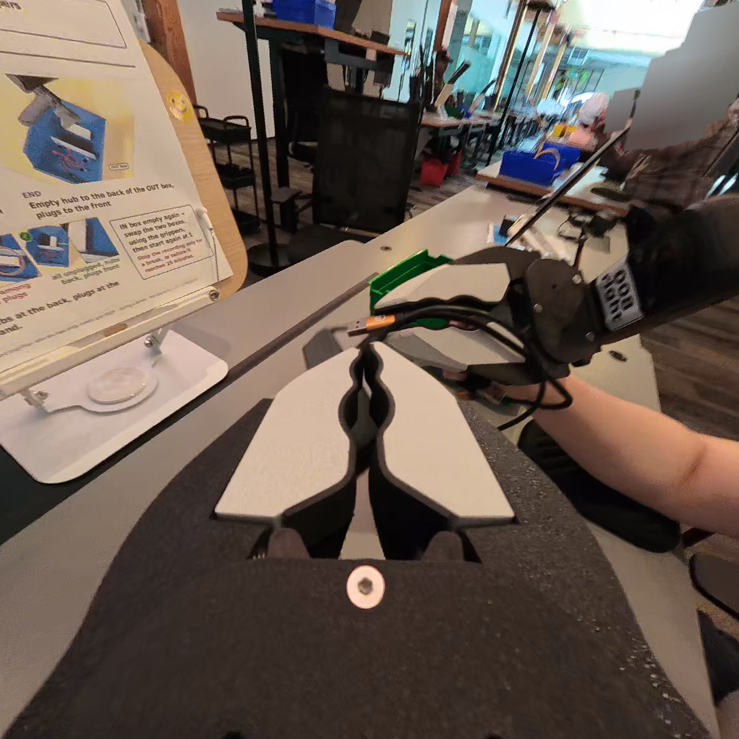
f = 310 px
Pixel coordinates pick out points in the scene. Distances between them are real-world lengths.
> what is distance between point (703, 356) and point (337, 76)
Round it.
approx. 14 ft
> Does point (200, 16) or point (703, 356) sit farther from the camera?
point (200, 16)
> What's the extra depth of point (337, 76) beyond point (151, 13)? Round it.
approx. 5 ft
